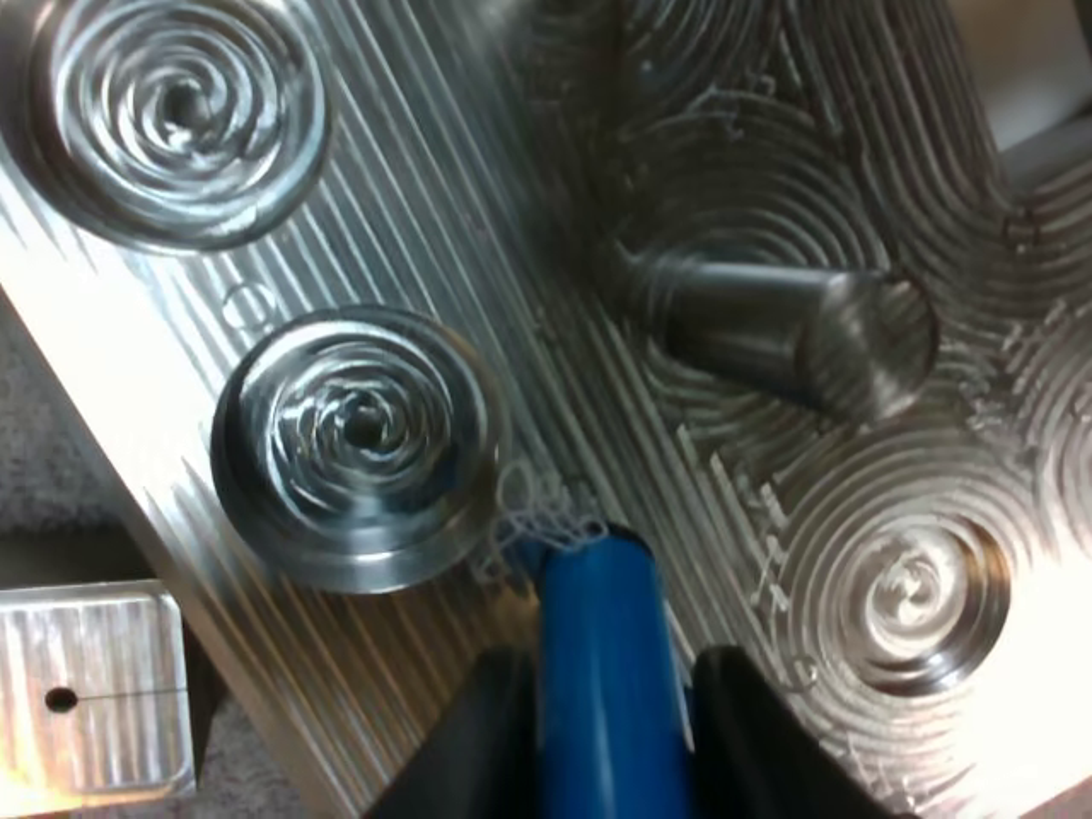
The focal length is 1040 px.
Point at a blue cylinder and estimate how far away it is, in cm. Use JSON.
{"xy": [611, 734], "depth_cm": 10.3}
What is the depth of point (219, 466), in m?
0.14
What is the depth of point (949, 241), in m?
0.16
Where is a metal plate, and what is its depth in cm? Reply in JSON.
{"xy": [896, 563], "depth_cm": 16.7}
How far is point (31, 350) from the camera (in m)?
0.13
